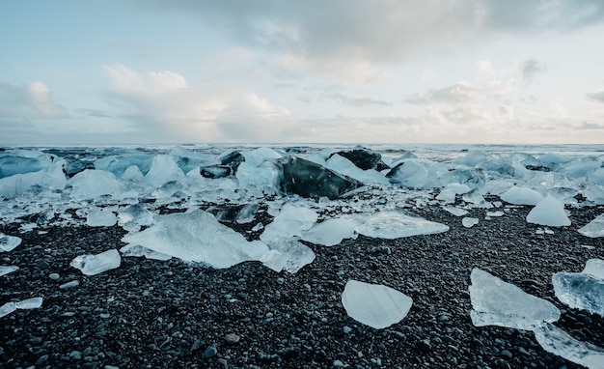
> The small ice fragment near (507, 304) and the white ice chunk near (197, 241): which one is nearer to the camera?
The small ice fragment.
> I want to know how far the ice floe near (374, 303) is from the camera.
Roughly 2.13 metres.
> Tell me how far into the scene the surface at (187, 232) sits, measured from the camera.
Roughly 2.92 metres.
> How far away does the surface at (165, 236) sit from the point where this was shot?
Roughly 2.86 metres.
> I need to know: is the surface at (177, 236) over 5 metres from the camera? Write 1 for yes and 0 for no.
0
